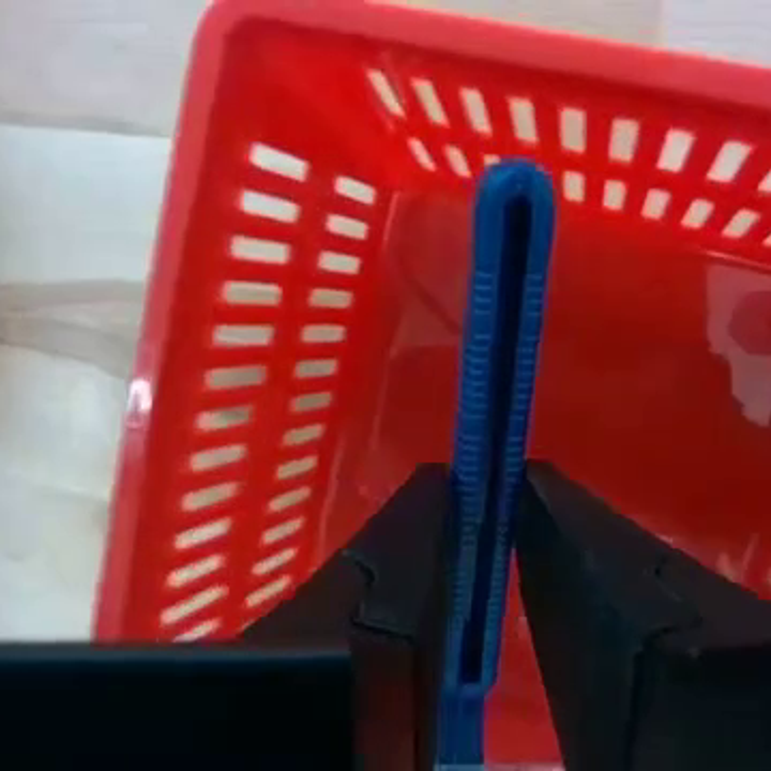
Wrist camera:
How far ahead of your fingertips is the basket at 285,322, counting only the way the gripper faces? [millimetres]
31
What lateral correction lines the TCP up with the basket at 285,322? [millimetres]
left 37
